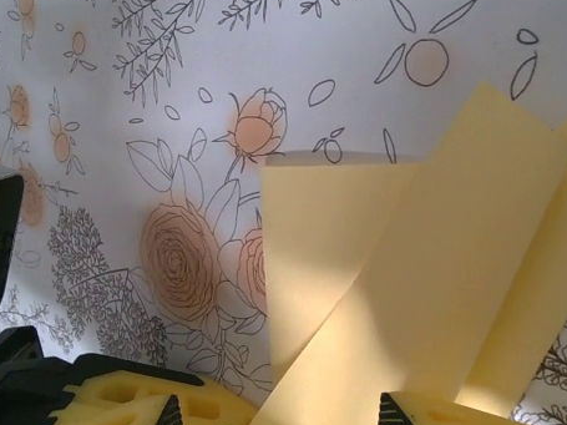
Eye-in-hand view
The z-distance from the camera to the folded paper near (x=434, y=256) is 4 in.
The z-distance from the camera to the point at (x=119, y=319) is 7 in.
The z-distance from the camera to the point at (x=127, y=206) is 7 in.
The z-distance from the camera to the point at (x=309, y=94) is 5 in.
The z-distance from the camera to the point at (x=272, y=338) is 5 in.
The z-distance from the camera to the point at (x=125, y=67) is 6 in.
Looking through the camera, the point at (x=166, y=248) is about 6 in away.
The photo places the point at (x=445, y=233) at a depth of 4 in.
